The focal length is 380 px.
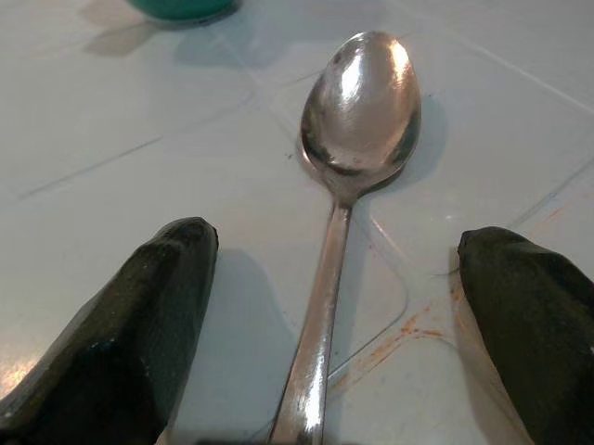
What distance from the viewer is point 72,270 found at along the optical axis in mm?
102

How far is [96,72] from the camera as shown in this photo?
0.555 ft

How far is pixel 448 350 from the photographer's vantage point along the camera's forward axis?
86mm

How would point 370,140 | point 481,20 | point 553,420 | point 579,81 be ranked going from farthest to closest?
point 481,20, point 579,81, point 370,140, point 553,420

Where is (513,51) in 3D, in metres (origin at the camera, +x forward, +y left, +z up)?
(0.173, -0.101, 0.077)

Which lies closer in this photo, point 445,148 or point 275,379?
point 275,379

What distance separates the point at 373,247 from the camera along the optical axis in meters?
0.105

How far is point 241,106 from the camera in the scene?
14.9 centimetres

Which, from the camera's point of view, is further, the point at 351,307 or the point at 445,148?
the point at 445,148

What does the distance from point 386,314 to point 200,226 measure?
0.168 ft

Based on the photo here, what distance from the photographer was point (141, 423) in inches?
2.51

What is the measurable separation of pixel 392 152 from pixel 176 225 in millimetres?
67

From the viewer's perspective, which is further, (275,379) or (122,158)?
(122,158)

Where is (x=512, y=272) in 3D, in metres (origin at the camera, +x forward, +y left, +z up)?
(0.077, -0.045, -0.011)

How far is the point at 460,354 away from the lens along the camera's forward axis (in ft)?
0.282

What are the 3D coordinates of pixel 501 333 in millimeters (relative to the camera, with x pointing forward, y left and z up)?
(81, -45, -26)

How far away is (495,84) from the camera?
15.6 centimetres

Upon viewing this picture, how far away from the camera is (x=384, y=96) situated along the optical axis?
118mm

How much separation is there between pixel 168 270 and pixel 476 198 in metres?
0.093

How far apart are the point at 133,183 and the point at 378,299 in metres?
0.087

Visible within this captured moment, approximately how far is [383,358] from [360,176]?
0.176 ft

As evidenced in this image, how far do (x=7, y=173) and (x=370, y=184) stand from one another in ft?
0.407

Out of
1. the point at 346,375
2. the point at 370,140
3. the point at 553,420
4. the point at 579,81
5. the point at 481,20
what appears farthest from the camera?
the point at 481,20
